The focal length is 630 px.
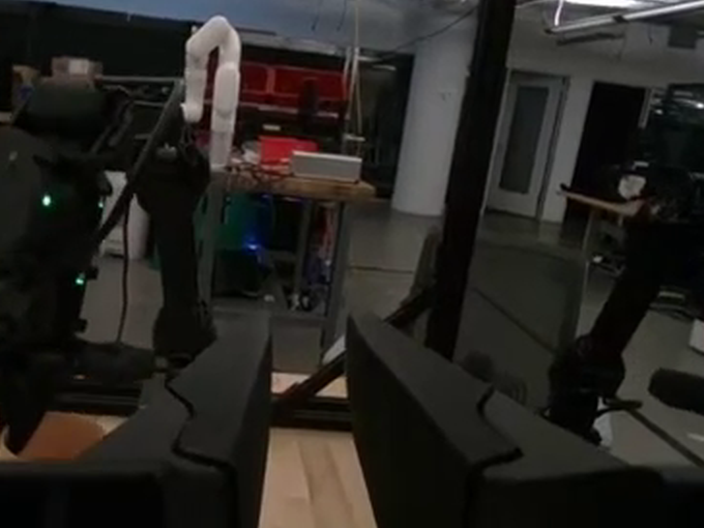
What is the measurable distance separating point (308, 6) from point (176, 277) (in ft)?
16.70

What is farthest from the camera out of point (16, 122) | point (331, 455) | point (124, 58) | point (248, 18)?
point (248, 18)

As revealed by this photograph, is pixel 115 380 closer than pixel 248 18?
Yes

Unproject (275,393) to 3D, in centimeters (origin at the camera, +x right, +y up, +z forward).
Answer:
(-12.0, -19.8, 96.2)

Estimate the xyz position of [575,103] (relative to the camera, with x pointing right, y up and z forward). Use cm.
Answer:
(188.7, 138.4, 562.9)

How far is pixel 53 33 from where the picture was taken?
14.016 feet

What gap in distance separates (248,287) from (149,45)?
2.23 meters

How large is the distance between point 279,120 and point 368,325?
394.9cm

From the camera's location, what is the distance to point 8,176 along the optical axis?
350 millimetres

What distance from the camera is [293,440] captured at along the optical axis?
89.1 centimetres

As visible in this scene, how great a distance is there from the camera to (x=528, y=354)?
6.183ft

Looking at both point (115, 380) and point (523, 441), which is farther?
point (115, 380)

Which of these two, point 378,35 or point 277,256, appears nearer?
point 277,256

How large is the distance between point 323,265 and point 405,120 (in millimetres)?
2490

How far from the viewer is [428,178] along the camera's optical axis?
5.73 metres

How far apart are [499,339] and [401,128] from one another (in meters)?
3.92

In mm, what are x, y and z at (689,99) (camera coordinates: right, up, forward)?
(2791, 1386, 5612)

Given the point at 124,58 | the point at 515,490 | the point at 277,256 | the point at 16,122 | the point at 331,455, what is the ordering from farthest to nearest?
1. the point at 124,58
2. the point at 277,256
3. the point at 331,455
4. the point at 16,122
5. the point at 515,490

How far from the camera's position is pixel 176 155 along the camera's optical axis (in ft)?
2.12

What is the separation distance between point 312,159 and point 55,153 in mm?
2264

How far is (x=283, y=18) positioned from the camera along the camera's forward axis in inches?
208.84

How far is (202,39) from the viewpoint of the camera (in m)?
2.41

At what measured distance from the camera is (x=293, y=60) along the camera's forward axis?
4.72 m
